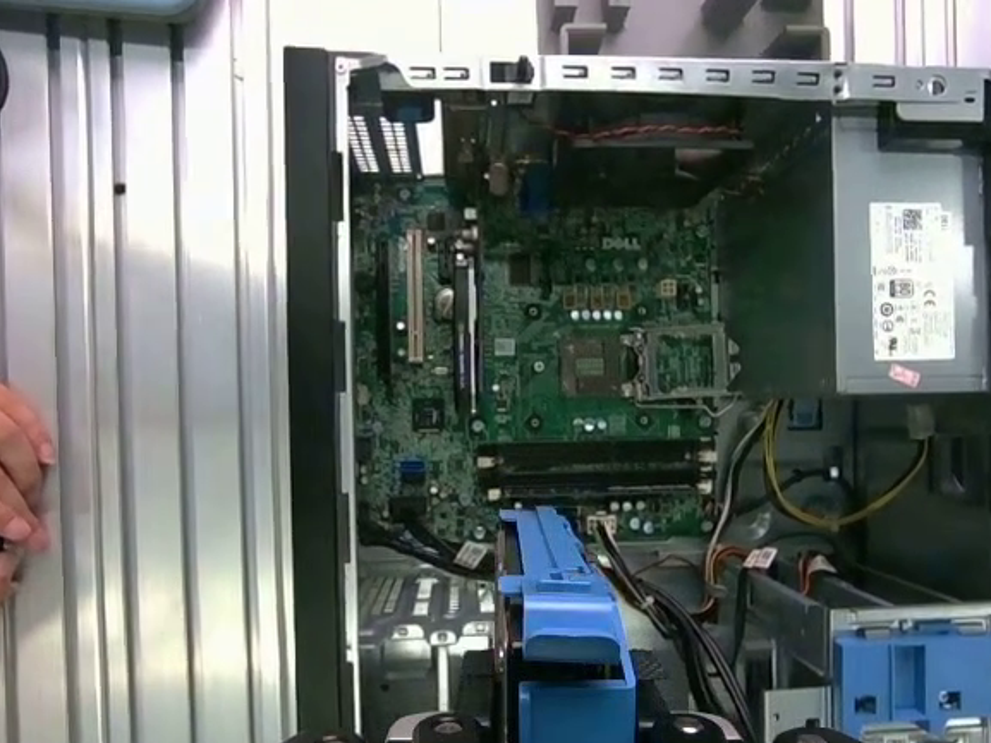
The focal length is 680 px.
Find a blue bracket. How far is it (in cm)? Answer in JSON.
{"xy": [930, 676], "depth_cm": 32.3}
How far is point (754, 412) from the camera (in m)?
0.484
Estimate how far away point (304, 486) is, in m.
0.296
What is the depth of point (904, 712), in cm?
32.6
